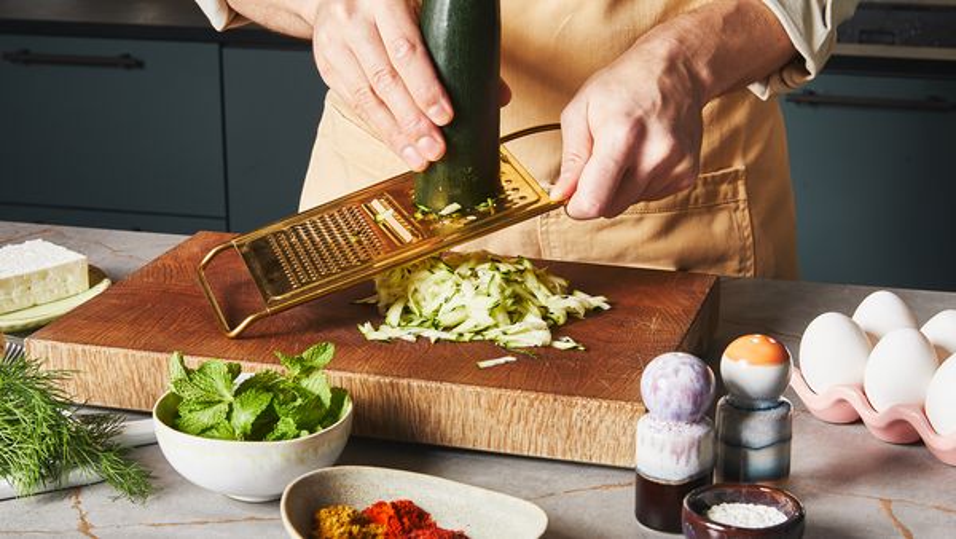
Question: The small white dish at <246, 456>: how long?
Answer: about 0.3 feet

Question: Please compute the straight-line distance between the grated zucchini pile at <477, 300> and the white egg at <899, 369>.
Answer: about 0.9 feet

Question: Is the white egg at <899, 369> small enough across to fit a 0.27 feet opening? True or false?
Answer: true

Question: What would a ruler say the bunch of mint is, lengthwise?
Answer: about 0.3 feet

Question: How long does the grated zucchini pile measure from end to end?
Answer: about 0.5 feet

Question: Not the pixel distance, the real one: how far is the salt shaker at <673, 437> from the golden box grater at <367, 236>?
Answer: about 1.1 feet

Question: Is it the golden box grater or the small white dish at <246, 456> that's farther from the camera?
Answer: the golden box grater

